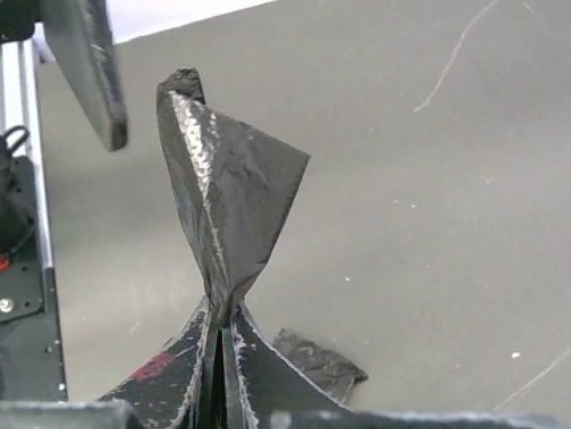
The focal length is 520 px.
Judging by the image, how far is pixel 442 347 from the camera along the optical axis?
477mm

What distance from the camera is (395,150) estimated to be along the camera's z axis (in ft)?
1.909

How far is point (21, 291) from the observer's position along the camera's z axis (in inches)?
19.57

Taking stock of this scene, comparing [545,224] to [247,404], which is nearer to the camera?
[247,404]

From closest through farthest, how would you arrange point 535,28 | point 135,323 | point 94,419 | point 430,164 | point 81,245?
point 94,419 → point 135,323 → point 81,245 → point 430,164 → point 535,28

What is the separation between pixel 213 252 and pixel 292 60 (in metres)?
0.577

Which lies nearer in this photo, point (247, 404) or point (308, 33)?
point (247, 404)

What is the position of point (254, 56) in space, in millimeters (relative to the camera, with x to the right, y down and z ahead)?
(-40, -197, 655)

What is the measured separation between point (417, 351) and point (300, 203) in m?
0.186

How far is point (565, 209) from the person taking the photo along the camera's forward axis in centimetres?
54.4

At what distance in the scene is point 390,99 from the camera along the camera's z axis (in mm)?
616

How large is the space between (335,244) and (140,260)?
0.653 ft

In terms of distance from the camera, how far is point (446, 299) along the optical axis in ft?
1.637

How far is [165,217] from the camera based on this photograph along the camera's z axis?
54.6 cm

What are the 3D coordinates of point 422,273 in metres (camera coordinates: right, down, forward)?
(0.131, 0.057, 0.512)

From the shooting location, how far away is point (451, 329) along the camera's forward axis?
1.592ft

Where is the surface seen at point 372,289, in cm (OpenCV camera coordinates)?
(8.2, 7.2, 50.5)

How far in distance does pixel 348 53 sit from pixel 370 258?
275 mm

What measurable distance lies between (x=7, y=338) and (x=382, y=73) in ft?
1.664

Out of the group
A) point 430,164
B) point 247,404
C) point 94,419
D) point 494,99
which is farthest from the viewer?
point 494,99

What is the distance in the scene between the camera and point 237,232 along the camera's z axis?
0.107 metres

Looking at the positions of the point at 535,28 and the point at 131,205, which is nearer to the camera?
the point at 131,205

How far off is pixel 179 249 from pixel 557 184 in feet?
1.292
